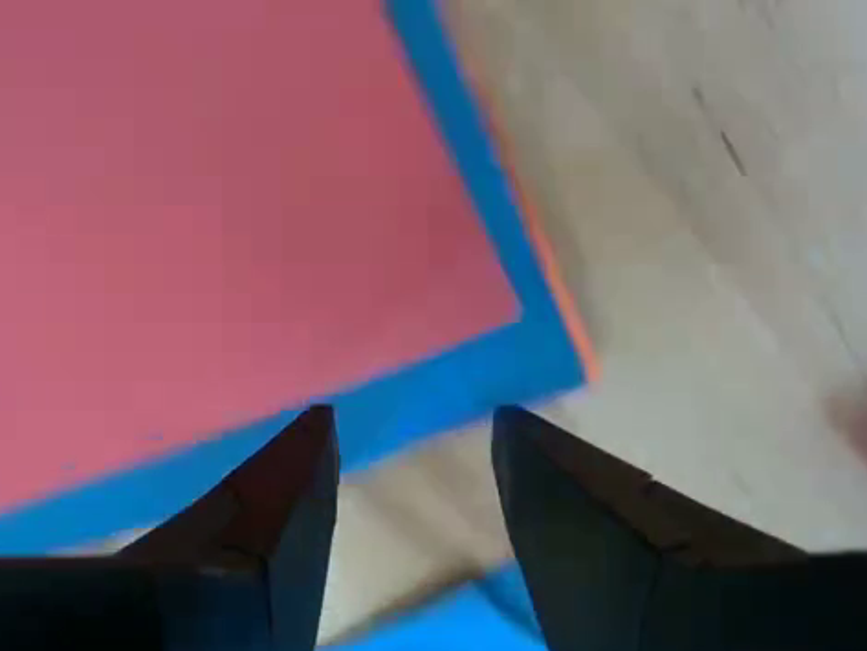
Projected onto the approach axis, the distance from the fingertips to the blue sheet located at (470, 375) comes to 3 centimeters.
